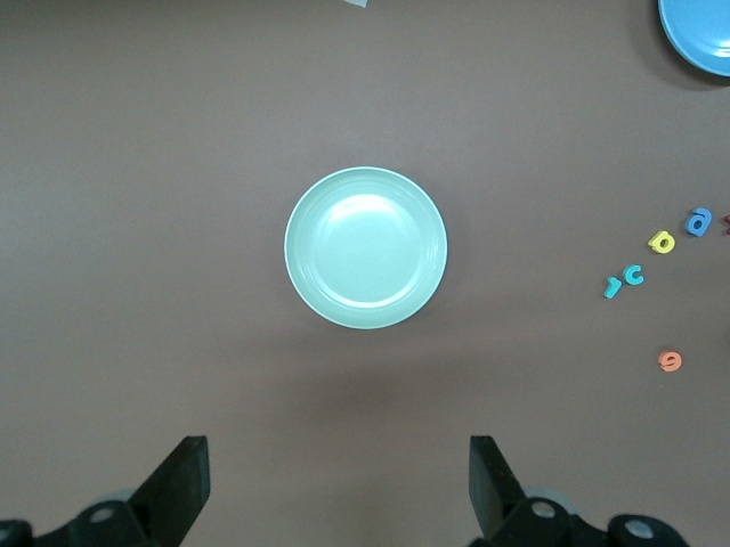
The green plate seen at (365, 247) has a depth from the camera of 557 mm.
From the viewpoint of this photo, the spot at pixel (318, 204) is 544 mm away.
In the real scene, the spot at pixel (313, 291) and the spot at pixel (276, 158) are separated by 171 mm, point to point.
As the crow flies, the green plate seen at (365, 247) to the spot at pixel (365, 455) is 281 mm.
